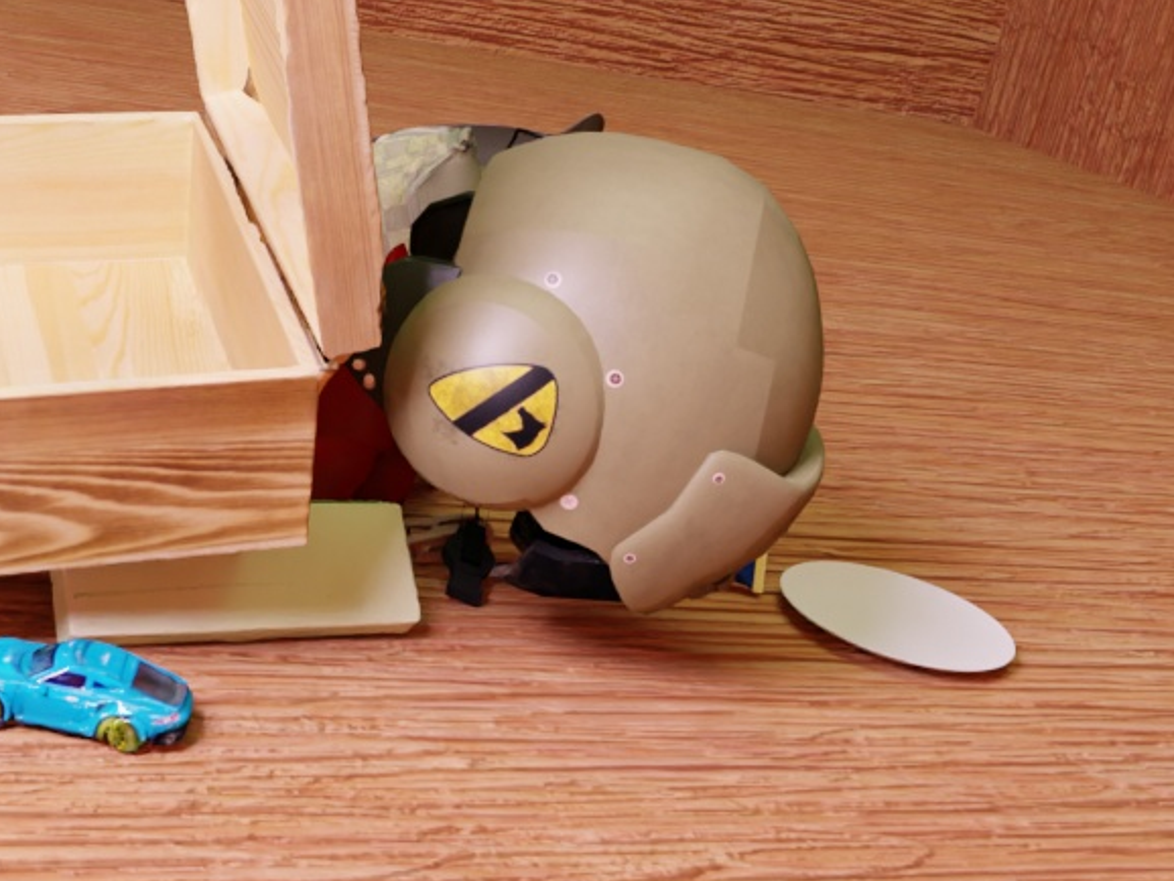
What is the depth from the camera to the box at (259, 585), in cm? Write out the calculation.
Edge pixels: (50, 580), (413, 564)
Real size across the line of sight ~ 18.1 cm
Size in the image = sqrt((413 - 50)**2 + (580 - 564)**2) = 363 px
Focal length ~ 1860 px
Distance from the camera = focal length * real size / size in the image = 1860 * 18.1 / 363 = 92.7 cm
